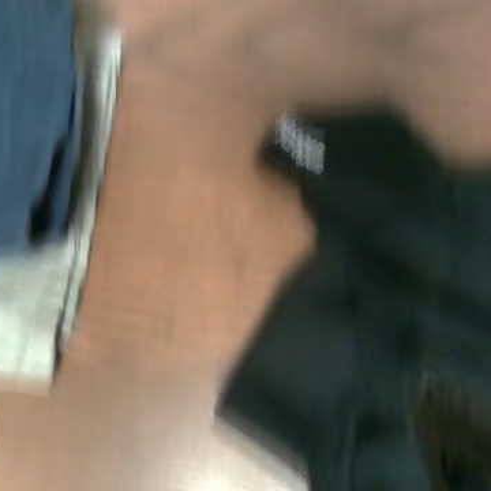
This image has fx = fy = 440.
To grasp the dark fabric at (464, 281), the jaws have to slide right.
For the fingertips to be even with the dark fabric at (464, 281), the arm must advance 7 inches.
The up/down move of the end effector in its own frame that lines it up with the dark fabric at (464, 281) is 3 inches down.
